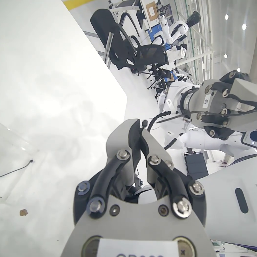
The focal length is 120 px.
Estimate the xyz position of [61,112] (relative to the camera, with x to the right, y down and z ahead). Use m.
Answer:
(-0.173, -0.041, 0.313)

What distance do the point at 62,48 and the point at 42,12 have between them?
0.338 ft

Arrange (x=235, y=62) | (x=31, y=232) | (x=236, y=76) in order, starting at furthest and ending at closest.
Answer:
(x=235, y=62) → (x=31, y=232) → (x=236, y=76)

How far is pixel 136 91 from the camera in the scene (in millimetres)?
2906

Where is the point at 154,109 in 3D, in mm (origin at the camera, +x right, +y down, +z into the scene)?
(844, -618, 3798)

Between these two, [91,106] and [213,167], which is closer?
[91,106]

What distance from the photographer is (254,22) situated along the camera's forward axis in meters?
2.967

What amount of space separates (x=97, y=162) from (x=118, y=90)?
388 millimetres

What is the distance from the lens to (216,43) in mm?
4261

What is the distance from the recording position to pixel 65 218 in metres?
0.254

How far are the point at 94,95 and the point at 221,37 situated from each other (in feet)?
20.738

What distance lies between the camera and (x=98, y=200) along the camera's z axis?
0.064 m

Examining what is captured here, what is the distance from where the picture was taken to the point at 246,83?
0.095m

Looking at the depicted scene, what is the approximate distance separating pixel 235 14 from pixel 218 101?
20.207ft

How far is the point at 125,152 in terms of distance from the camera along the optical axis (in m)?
0.088

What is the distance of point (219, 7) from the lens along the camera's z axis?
336.3cm

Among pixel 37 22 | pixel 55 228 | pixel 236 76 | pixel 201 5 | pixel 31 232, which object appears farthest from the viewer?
pixel 201 5

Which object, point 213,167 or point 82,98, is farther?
point 213,167

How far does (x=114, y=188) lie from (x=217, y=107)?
14.8 cm

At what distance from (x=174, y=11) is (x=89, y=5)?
165.74 inches

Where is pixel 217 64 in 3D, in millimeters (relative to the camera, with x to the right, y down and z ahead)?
(3989, -2931, 4739)

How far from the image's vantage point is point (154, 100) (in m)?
4.059

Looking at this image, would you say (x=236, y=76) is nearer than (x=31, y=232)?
Yes
